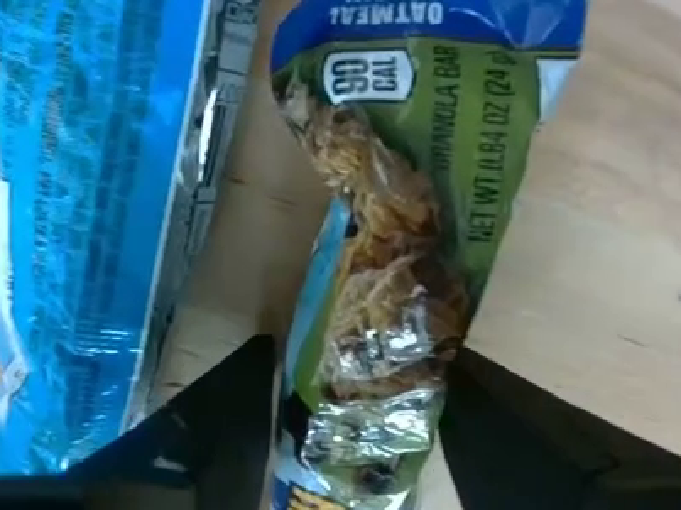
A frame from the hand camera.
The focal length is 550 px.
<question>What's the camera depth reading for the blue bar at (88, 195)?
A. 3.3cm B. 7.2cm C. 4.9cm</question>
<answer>B</answer>
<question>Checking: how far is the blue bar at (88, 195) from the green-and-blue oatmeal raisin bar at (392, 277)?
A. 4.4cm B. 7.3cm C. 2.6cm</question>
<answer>A</answer>
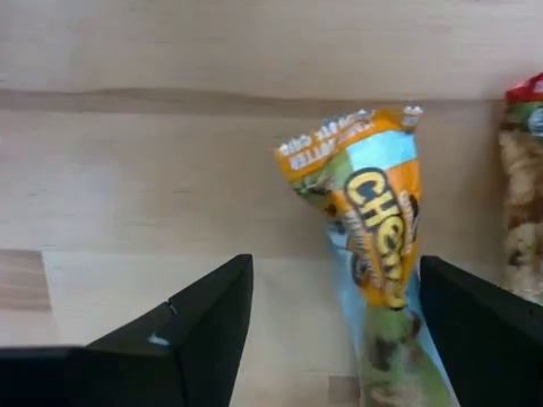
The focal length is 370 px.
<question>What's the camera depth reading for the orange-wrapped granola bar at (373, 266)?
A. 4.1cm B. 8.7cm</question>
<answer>B</answer>
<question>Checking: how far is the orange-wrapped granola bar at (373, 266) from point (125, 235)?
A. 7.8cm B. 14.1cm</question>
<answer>A</answer>
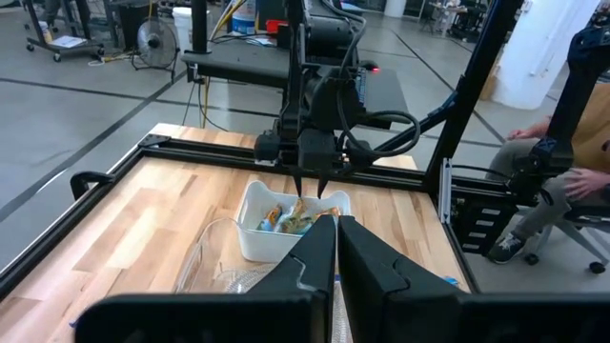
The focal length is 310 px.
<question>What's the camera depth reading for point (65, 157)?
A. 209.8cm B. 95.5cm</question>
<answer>A</answer>
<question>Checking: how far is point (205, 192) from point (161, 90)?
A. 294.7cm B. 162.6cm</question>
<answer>A</answer>
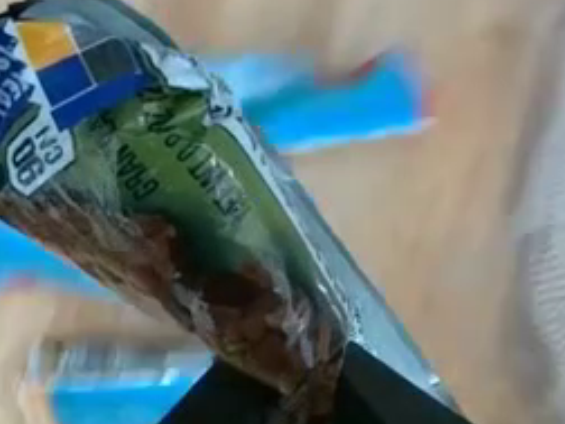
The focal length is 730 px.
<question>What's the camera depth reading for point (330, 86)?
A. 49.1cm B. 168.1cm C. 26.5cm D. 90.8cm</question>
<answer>C</answer>
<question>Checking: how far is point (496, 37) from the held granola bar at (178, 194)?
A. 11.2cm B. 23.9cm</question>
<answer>B</answer>
